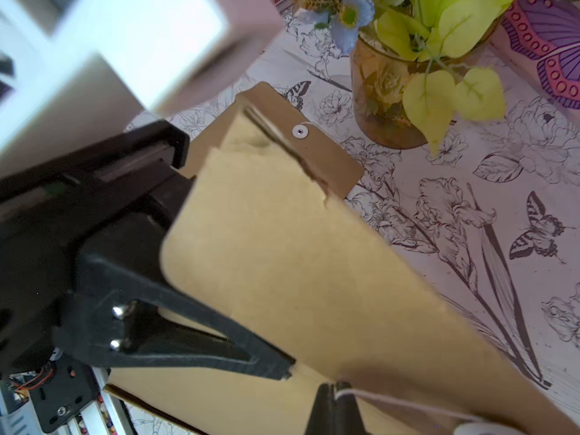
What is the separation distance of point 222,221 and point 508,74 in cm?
53.4

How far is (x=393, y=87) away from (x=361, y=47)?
0.052m

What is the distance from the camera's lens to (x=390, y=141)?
0.418m

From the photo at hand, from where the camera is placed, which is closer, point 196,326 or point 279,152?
point 279,152

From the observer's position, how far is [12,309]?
91mm

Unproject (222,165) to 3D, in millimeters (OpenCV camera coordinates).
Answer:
(-15, -11, 76)

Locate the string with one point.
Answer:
(404, 403)

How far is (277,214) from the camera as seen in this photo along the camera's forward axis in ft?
0.260

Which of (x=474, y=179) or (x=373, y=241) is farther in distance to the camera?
(x=474, y=179)

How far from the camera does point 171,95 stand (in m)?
0.069

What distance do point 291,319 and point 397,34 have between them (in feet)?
0.936

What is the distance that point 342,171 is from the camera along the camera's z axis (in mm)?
436

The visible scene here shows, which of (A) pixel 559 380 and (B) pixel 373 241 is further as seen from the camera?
(A) pixel 559 380

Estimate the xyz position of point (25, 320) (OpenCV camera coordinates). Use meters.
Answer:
(-0.075, 0.028, 0.098)

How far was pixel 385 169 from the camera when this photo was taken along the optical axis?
42.5 cm

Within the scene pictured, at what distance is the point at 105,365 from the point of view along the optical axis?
12.8 centimetres

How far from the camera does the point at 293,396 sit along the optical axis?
139 mm
